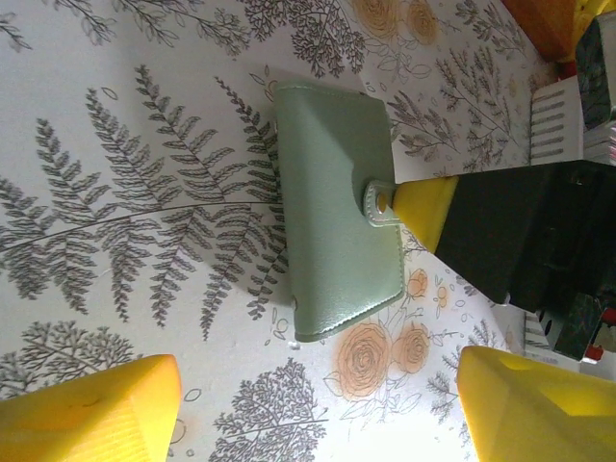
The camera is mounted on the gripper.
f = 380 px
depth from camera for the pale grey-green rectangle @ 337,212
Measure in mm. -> Its depth is about 158 mm.
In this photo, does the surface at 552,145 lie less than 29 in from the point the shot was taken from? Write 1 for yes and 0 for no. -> 1
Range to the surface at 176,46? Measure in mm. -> Approximately 140 mm.
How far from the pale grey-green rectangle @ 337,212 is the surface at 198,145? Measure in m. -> 0.061 m or so.
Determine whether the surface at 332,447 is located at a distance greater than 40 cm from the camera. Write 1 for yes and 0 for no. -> 0
